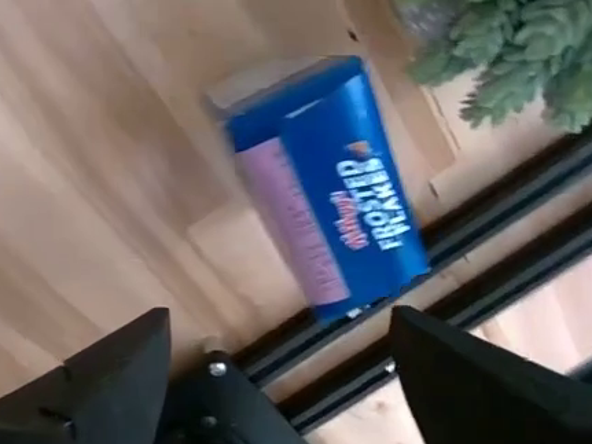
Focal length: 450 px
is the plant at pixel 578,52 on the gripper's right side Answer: Yes.
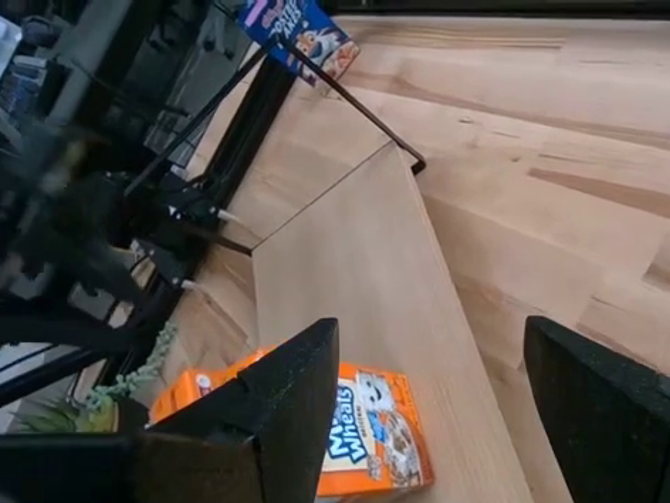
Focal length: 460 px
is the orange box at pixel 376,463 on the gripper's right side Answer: No.
